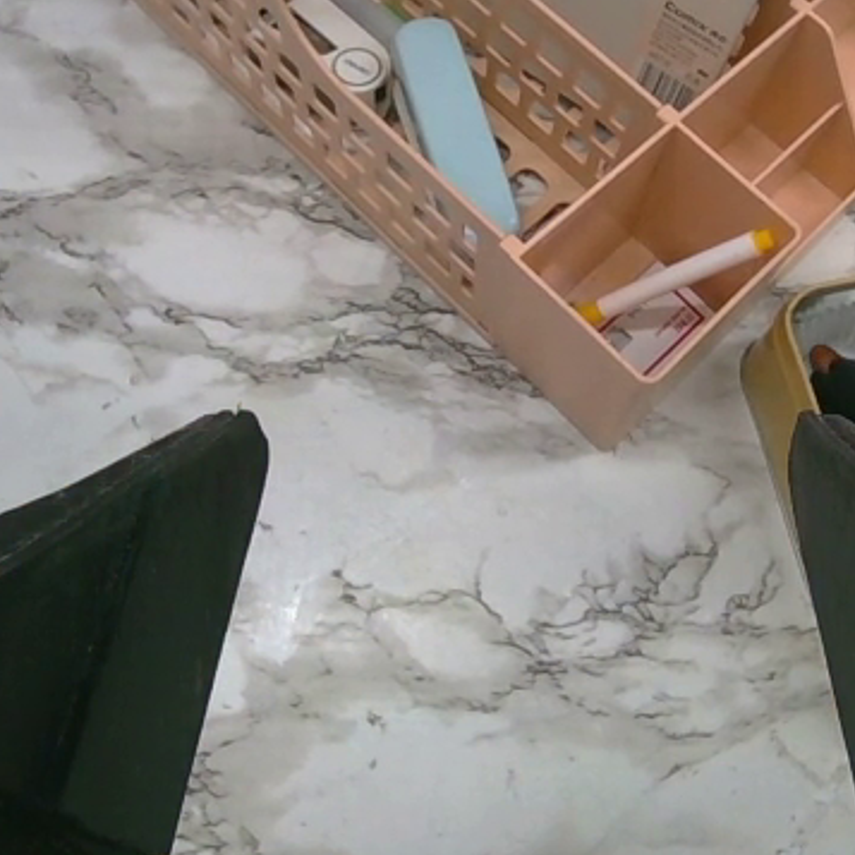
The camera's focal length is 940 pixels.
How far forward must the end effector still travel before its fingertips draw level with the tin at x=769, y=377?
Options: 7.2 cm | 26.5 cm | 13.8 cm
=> 13.8 cm
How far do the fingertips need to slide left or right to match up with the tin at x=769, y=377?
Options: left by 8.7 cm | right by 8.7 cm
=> right by 8.7 cm
